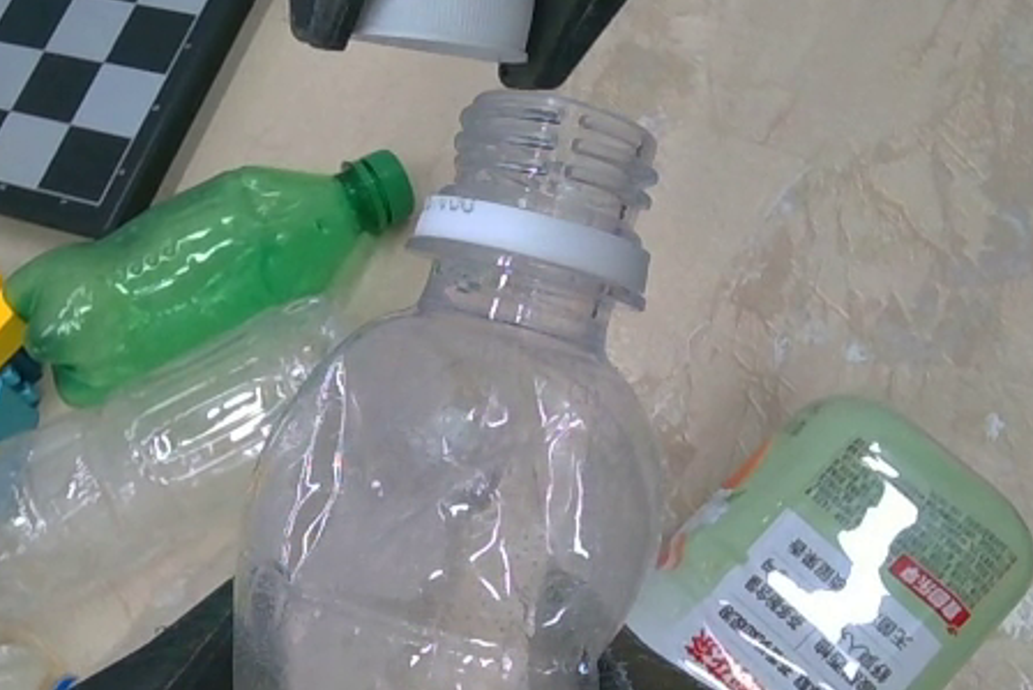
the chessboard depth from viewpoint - 0.43 m.
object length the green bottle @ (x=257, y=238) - 0.16 m.
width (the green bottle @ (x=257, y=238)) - 0.05 m.
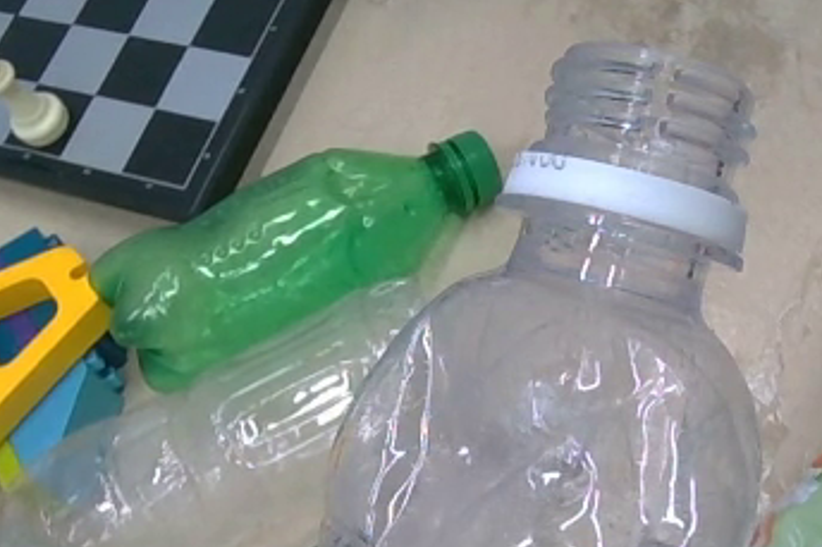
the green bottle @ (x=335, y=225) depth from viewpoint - 0.35 m.
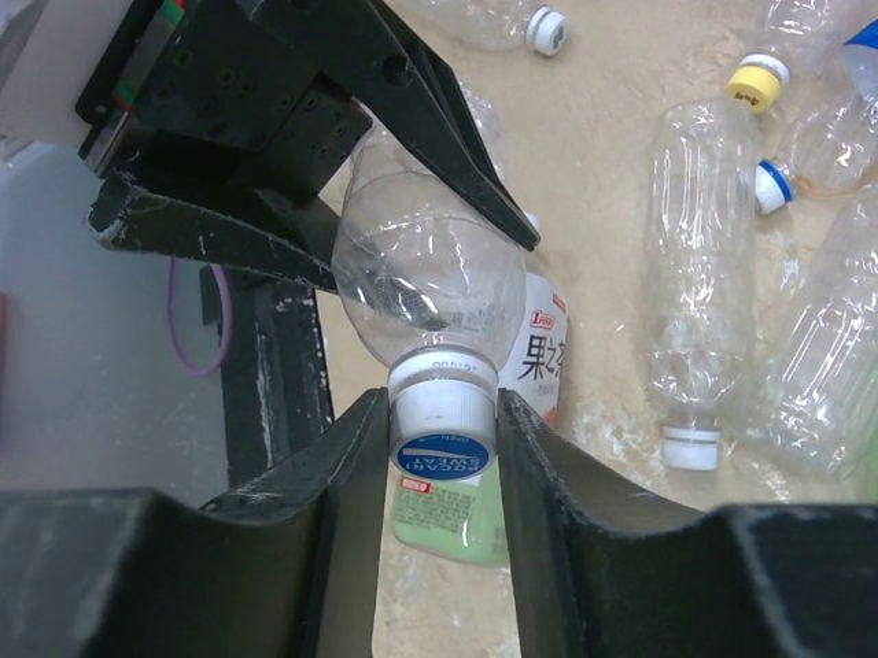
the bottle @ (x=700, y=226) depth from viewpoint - 0.30 m.
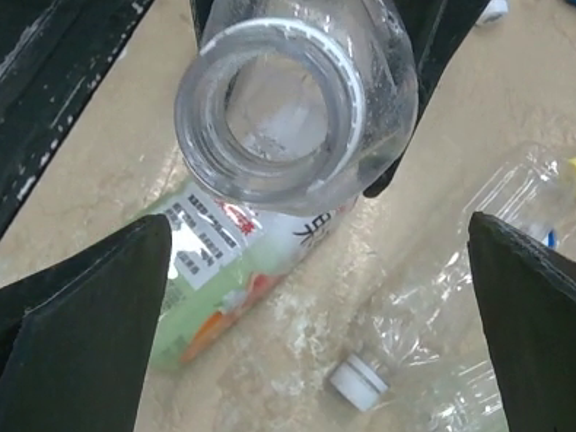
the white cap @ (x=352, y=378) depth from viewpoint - 0.35 m.
